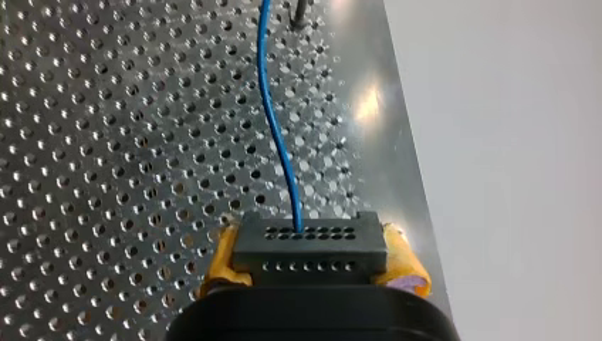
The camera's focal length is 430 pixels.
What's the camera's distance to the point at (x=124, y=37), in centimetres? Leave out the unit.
33.4
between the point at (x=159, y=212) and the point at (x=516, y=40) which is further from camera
point at (x=516, y=40)
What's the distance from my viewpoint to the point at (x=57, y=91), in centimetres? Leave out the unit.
32.4
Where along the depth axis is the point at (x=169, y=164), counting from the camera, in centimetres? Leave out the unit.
33.0
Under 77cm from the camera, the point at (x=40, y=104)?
Yes
